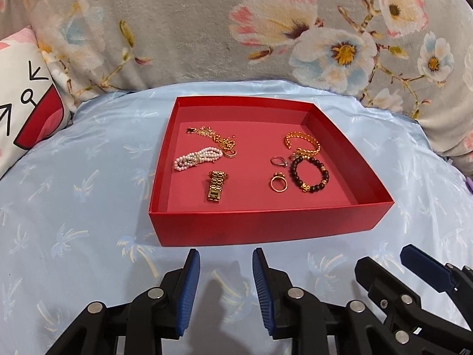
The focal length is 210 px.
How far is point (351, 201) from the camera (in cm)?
23.3
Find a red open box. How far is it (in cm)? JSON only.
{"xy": [268, 225], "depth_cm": 16.7}
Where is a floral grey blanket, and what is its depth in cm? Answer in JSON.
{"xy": [225, 30], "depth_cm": 31.9}
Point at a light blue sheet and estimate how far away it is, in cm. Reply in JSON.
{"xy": [73, 216], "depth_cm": 19.2}
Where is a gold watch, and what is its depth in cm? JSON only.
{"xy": [215, 190], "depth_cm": 21.8}
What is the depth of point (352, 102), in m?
0.417
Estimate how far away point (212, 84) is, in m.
0.401
